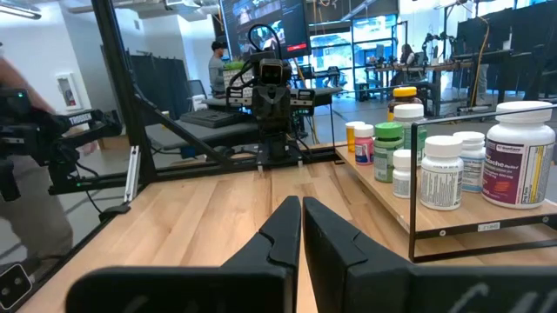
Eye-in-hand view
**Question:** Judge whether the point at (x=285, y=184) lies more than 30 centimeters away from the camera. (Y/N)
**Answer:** Y

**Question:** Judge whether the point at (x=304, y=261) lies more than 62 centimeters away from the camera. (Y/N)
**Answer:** N

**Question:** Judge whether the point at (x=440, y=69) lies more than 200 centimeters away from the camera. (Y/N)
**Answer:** Y

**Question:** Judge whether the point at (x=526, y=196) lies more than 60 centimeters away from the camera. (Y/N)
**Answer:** N

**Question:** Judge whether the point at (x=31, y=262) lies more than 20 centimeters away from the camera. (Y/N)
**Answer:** Y

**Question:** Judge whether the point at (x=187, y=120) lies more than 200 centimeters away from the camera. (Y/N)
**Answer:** N

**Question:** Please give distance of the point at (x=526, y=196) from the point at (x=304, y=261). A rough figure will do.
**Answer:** Roughly 29 centimeters

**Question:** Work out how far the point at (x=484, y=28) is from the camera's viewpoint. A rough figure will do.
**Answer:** Roughly 361 centimeters

